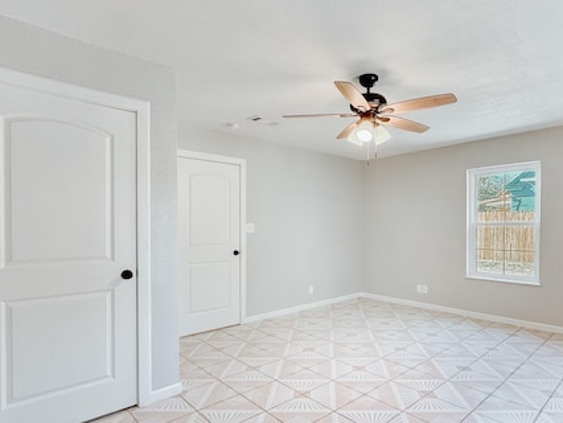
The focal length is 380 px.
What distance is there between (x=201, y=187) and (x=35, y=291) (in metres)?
2.36

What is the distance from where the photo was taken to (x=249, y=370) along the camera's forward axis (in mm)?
3247

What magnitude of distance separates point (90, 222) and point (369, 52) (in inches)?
81.9

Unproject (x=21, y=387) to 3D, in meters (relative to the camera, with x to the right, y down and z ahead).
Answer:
(-1.44, 1.00, 2.27)

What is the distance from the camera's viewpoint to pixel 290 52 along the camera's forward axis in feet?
8.42

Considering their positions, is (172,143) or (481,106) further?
(481,106)

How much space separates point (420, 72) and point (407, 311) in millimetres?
3555

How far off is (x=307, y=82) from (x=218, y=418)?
8.22 feet

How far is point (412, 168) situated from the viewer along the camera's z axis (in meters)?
5.52

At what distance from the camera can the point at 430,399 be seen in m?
2.54

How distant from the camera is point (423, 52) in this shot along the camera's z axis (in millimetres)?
2453

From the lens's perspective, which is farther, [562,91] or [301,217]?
[301,217]

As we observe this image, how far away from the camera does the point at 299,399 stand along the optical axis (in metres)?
2.66

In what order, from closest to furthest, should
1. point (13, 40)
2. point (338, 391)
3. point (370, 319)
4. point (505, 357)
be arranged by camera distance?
point (13, 40), point (338, 391), point (505, 357), point (370, 319)

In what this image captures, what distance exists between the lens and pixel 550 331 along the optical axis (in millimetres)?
3951

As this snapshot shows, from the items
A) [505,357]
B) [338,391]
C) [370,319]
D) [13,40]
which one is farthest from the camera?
[370,319]

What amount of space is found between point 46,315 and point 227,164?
9.03ft

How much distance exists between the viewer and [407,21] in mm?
2115

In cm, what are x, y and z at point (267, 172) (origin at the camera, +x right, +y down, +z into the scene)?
(-15, -51, 512)

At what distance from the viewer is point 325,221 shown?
5.76 metres

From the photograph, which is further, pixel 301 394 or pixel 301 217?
pixel 301 217

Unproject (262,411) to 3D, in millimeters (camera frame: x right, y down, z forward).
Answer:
(-119, 1348, 2506)

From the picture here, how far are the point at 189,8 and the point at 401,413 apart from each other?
2740mm
